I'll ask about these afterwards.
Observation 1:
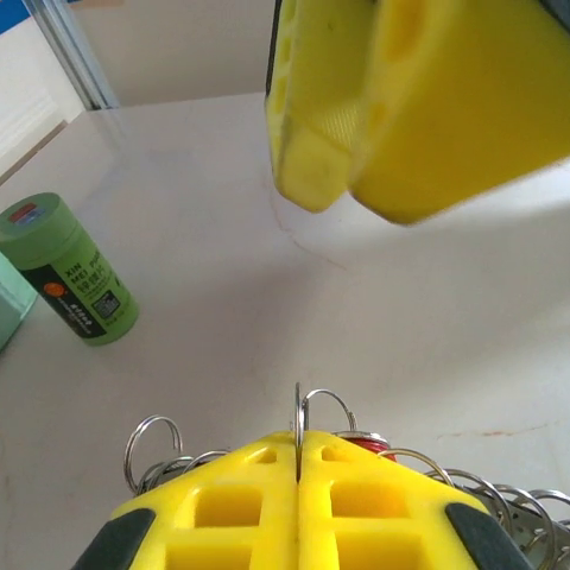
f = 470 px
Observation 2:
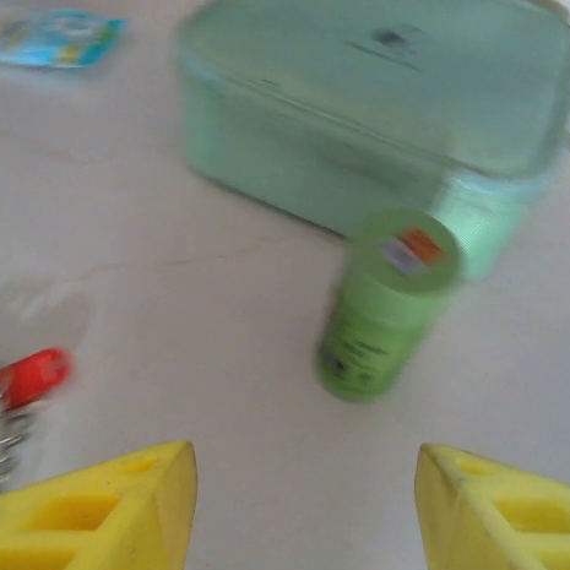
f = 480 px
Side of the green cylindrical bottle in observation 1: left.
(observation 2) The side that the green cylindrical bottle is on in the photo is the right.
